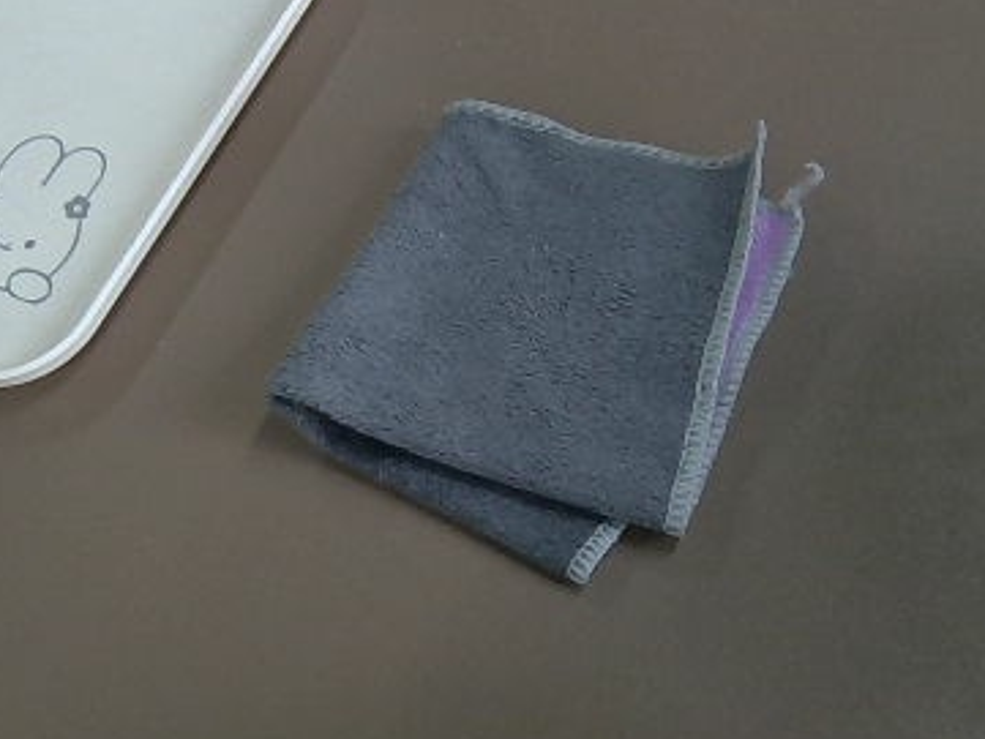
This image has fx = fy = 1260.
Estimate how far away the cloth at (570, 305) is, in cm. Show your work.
Physical size ≈ 12.1 cm
Edges: (388, 208), (735, 393)
Size in the image = √((735 − 388)² + (393 − 208)²) = 393 px
Distance from the camera = focal length × physical size ÷ size in the image = 1260 × 12.1 ÷ 393 = 38.8 cm
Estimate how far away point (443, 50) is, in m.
0.438
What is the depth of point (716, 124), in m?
0.400
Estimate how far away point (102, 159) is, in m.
0.448
